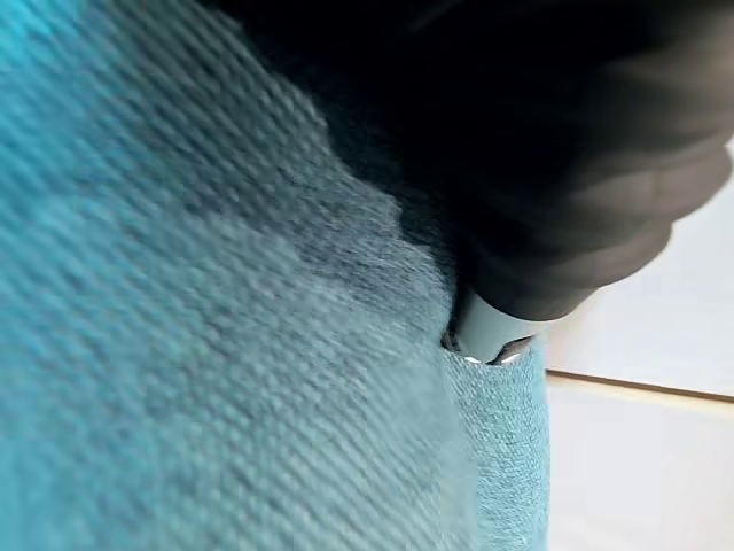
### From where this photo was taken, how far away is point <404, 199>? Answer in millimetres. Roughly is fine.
Approx. 67 millimetres

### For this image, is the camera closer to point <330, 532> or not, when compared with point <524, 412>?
Yes

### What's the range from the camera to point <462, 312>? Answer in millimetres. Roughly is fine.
Approx. 80 millimetres

